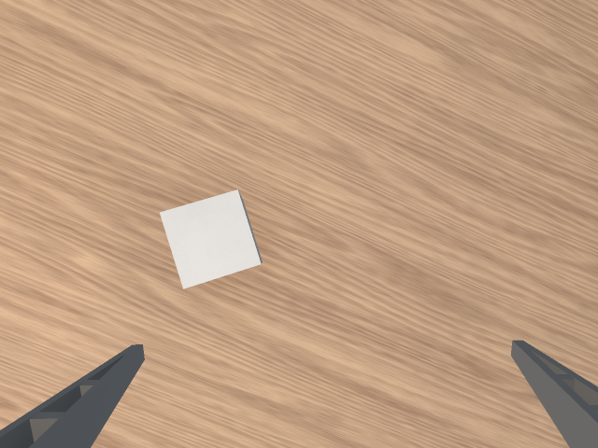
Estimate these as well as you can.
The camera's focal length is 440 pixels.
Compare the depth of pixel (x=212, y=232) and pixel (x=263, y=62); which is closer to the camera?
=> pixel (x=212, y=232)
From this vantage point, how far off is the cube located at (x=210, y=238) in cm? Digits only.
=> 22.2
Need depth of pixel (x=278, y=55) from the camera. [cm] Digits only.
=> 27.0
Give me the range from the camera to pixel (x=352, y=102). [cm] Digits only.
=> 27.1
